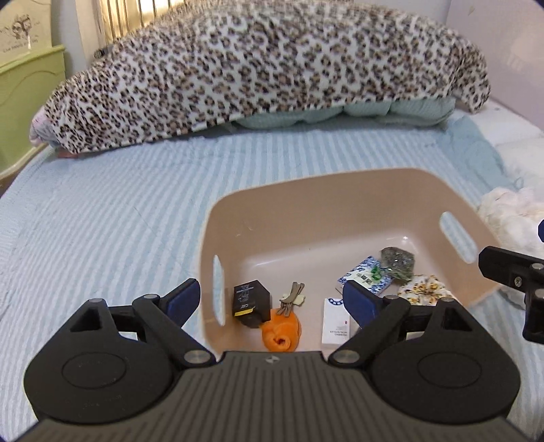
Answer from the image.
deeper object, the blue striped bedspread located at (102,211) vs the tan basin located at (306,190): The blue striped bedspread
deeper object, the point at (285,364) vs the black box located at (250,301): The black box located at (250,301)
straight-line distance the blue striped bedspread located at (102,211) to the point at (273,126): 46.7 cm
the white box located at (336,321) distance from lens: 27.1 cm
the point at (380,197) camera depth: 32.0 cm
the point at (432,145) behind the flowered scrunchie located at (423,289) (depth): 29.3 cm
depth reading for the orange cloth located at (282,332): 26.0 cm
